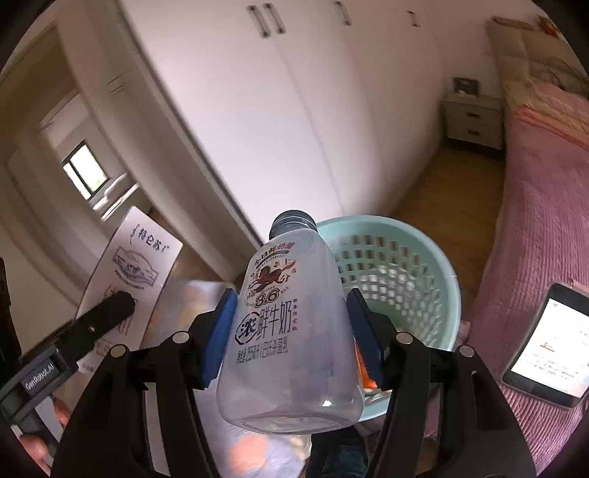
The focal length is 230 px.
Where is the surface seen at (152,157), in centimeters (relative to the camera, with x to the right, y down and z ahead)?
(-63.6, -37.3, 84.0)

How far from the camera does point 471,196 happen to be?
40.90 inches

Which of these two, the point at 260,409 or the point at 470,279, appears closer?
the point at 260,409

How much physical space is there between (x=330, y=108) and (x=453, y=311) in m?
0.731

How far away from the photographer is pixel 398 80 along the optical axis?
2.849 feet

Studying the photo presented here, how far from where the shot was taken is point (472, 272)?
2.578 ft

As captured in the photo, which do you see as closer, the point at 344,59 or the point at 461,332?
the point at 461,332

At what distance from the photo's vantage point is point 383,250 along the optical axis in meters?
0.319

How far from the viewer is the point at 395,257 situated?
31.0cm

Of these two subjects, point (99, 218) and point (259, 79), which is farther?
point (99, 218)

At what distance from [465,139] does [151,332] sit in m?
2.073

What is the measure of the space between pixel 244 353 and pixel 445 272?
224 mm

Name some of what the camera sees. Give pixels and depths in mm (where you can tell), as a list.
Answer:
- bedside cabinet [475, 117]
- light green perforated basket [409, 265]: 289 mm
- pink bed [544, 205]
- empty clear plastic milk bottle [290, 331]
- white wardrobe [276, 110]: 562 mm
- phone [548, 338]

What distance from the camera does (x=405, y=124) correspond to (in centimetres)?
102.1

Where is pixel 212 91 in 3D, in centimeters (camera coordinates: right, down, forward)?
(-18.9, -35.0, 43.2)

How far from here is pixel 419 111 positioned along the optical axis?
1.085 meters

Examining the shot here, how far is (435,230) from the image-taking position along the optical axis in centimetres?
102.6

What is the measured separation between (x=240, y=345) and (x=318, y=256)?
6.3 cm
